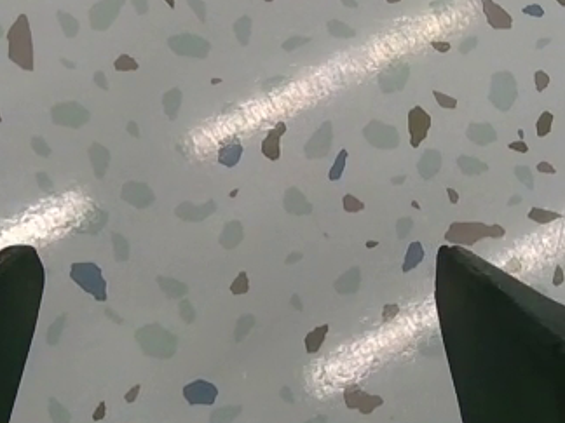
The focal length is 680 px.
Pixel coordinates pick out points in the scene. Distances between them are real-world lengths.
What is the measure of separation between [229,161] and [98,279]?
0.08 meters

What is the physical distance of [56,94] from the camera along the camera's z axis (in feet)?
1.04

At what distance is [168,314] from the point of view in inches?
12.69

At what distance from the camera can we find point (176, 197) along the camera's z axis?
1.064ft

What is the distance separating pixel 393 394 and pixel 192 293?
0.11 meters

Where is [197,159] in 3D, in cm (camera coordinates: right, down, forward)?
(-4.1, -2.5, 32.6)

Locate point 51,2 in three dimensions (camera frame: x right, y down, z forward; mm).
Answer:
(-112, -101, 318)

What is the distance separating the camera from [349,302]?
13.14 inches

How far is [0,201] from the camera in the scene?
31.3 cm

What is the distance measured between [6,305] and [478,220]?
0.860 feet

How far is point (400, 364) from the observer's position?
1.103 ft

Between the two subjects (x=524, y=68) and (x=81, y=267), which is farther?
(x=524, y=68)

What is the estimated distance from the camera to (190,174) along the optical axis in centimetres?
32.5

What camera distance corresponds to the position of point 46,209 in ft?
1.04

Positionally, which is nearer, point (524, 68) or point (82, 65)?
point (82, 65)

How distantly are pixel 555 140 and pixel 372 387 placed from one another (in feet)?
0.51

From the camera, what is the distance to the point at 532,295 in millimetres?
116

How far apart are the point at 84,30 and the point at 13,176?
7.7 centimetres

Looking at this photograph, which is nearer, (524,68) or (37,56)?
(37,56)

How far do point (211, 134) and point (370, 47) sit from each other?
9.2 cm

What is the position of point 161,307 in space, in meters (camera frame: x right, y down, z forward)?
(-0.057, 0.044, 0.322)
